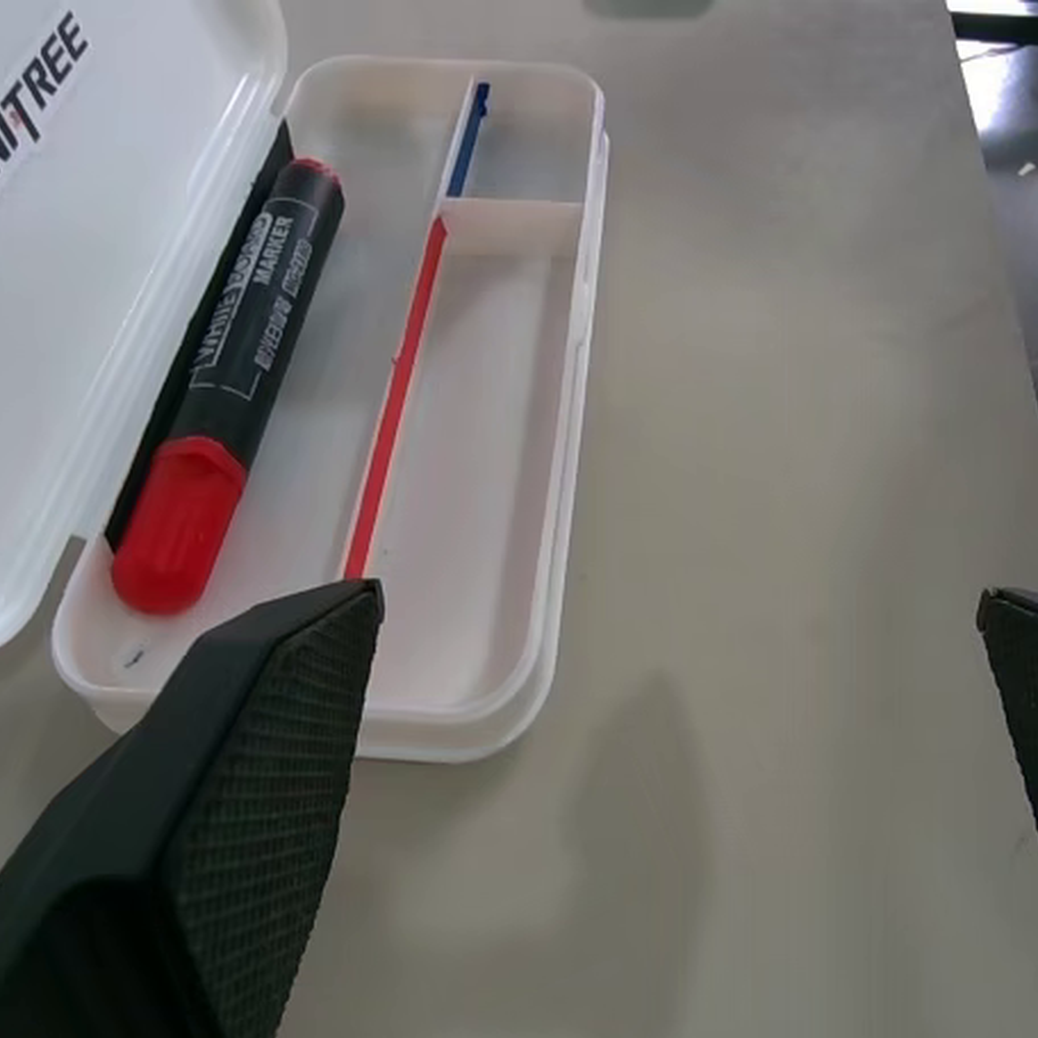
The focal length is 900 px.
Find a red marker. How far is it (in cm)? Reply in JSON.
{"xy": [226, 388], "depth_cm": 17.9}
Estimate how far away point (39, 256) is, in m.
0.16
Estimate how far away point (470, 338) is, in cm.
20.7
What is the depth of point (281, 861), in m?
0.07
